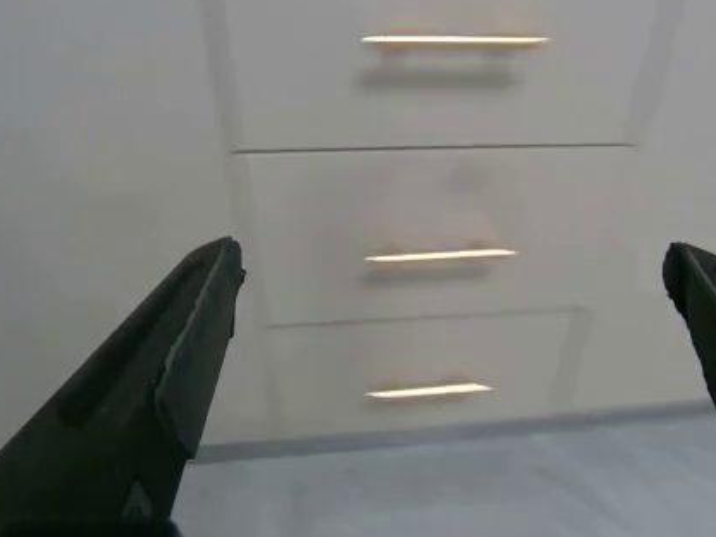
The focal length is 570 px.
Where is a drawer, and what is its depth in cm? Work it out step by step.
Position in the image: (333, 92)
Edges: (233, 55), (642, 55)
Size in the image = 642 - 233 = 409 px
Physical size ≈ 39.2 cm
Depth = focal length * physical size / size in the image = 570 * 39.2 / 409 = 54.6 cm
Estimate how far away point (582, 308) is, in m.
0.766
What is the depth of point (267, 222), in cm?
60.4
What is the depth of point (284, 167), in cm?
56.6
